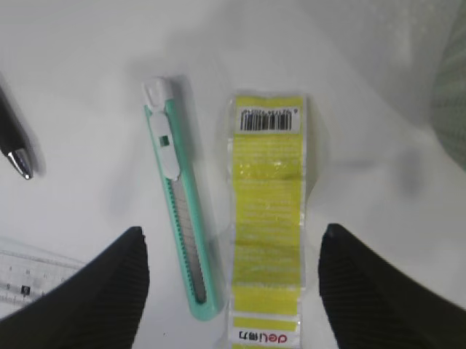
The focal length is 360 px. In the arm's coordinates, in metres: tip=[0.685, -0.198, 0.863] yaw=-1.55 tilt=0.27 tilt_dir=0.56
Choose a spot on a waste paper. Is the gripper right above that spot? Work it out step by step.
Waste paper: at (267, 219)
Spot straight below the gripper: (244, 190)
Gap right in the image ~ 0.012 m
Gap up in the image ~ -0.016 m
Image right, in the arm's axes = (cos(yaw), sin(yaw)) = (cos(-1.55), sin(-1.55)) = (0.021, -1.000)
Image up, in the arm's axes = (-sin(yaw), cos(yaw)) = (1.000, 0.021)
Move = gap right * image right + gap up * image up = 0.012 * (0.021, -1.000) + (-0.016) * (1.000, 0.021) = (-0.016, -0.012) m
New position = tip + move = (0.685, -0.198) + (-0.016, -0.012) = (0.669, -0.210) m
Length of the move = sqrt((-0.016)**2 + (-0.012)**2) = 0.02000 m
Lined up (within 0.02 m)? 0.02000 >= 0.02, so no
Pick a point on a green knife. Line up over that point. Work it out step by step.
Green knife: at (178, 200)
Spot straight below the gripper: (244, 190)
Gap right in the image ~ -0.034 m
Gap up in the image ~ -0.008 m
Image right, in the arm's axes = (cos(yaw), sin(yaw)) = (cos(-1.55), sin(-1.55)) = (0.021, -1.000)
Image up, in the arm's axes = (-sin(yaw), cos(yaw)) = (1.000, 0.021)
Move = gap right * image right + gap up * image up = -0.034 * (0.021, -1.000) + (-0.008) * (1.000, 0.021) = (-0.009, 0.034) m
New position = tip + move = (0.685, -0.198) + (-0.009, 0.034) = (0.676, -0.164) m
Length of the move = sqrt((-0.009)**2 + 0.034**2) = 0.035 m
Lined up already (within 0.02 m)? 0.035 >= 0.02, so no
